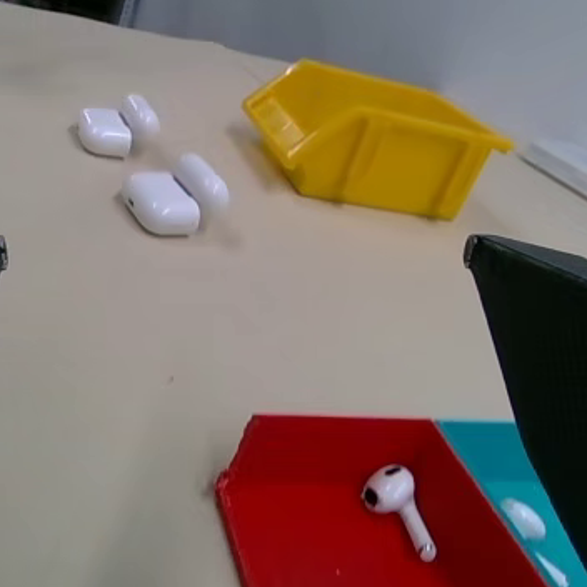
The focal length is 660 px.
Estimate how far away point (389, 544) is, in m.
0.213
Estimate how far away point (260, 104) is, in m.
0.527
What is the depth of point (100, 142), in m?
0.429
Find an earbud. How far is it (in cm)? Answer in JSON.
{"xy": [389, 489], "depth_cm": 22.0}
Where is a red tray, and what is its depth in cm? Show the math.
Pixel: (307, 544)
Endpoints: (220, 508), (492, 508)
Apparent size = 492 - 220 = 272 px
Physical size ≈ 8.3 cm
Distance from the camera = focal length × physical size / apparent size = 660 × 8.3 / 272 = 20.1 cm
